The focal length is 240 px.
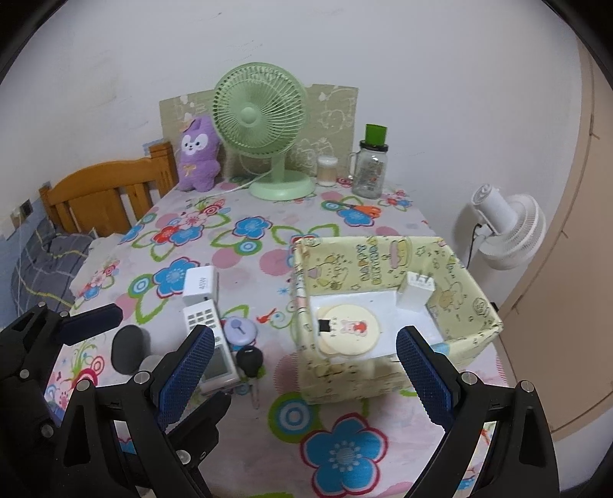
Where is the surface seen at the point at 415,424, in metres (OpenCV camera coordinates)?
(0.117, 0.171, 0.185)

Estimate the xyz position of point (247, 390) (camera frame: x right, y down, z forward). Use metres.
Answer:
(-0.061, 0.137, 0.221)

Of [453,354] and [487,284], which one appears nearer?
[453,354]

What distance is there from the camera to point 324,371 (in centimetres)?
14.4

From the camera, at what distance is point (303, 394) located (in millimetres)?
193

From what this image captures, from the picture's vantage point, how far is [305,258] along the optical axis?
26.6 cm

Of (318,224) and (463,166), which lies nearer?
(318,224)

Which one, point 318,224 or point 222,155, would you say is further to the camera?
point 222,155

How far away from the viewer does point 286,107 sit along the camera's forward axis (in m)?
0.367

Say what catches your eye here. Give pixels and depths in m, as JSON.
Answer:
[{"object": "purple plush", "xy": [197, 154], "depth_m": 0.539}, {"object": "white floor fan", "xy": [505, 229], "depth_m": 0.530}, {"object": "round cartoon disc", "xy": [351, 329], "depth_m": 0.264}, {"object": "cotton-swab jar", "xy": [328, 170], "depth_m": 0.592}, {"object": "green desk fan", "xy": [264, 126], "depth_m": 0.399}, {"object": "wooden chair", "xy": [107, 195], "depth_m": 0.661}]

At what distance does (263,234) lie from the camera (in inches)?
17.19

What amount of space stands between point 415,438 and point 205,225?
506 millimetres

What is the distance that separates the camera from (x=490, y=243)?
1.923 feet

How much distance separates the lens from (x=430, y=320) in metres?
0.282

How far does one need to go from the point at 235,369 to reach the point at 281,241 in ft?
0.811

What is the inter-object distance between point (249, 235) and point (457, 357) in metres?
0.385

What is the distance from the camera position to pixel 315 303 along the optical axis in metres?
0.301

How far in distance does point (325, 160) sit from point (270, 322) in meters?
0.461
